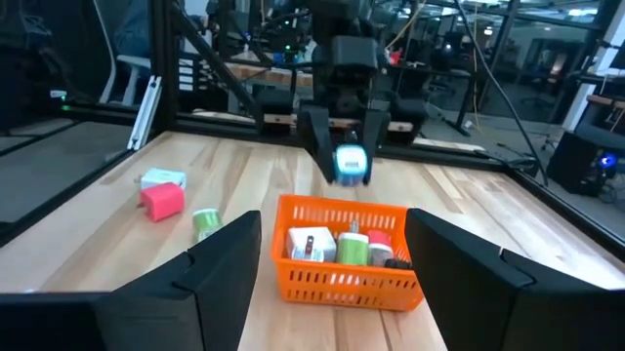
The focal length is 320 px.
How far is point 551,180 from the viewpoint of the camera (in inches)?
116.52

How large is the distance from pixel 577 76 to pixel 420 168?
412.5cm

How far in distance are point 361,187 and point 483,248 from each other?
459 mm

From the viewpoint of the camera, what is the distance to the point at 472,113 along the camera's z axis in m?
3.96

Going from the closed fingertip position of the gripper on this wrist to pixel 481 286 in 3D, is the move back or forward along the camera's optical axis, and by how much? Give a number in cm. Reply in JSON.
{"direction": "back", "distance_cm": 4.2}

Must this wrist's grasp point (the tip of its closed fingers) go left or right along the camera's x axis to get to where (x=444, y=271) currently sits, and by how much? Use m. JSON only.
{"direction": "right", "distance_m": 0.024}

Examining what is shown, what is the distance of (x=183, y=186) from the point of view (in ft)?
1.47

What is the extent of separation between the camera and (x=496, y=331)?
0.06m

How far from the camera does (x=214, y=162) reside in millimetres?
543

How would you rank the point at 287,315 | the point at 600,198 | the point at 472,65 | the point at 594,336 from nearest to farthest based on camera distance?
the point at 594,336, the point at 287,315, the point at 600,198, the point at 472,65

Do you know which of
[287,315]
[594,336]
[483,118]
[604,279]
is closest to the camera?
[594,336]

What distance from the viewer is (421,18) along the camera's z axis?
3.60 metres

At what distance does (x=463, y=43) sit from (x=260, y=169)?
13.198ft

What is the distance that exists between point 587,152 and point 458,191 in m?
2.95

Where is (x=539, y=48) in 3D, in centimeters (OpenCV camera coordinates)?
(288.9, -156.7, 397.9)

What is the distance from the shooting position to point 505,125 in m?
4.06

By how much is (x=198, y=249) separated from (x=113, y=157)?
52.4cm

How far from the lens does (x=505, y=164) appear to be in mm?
684

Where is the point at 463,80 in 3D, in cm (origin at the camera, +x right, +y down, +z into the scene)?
(185.0, -111.4, 384.1)

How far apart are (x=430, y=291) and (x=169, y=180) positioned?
398 millimetres

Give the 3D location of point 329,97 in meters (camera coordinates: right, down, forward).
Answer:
(0.020, -0.080, 0.344)

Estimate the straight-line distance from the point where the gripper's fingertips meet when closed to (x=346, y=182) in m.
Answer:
0.20

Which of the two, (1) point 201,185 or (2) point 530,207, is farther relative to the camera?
(2) point 530,207

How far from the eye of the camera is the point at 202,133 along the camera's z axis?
2.142ft

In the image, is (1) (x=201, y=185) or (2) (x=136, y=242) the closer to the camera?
(2) (x=136, y=242)

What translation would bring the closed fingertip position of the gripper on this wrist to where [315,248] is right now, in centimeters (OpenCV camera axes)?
(-0.6, 5.6, 20.4)

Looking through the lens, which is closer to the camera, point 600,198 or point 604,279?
point 604,279
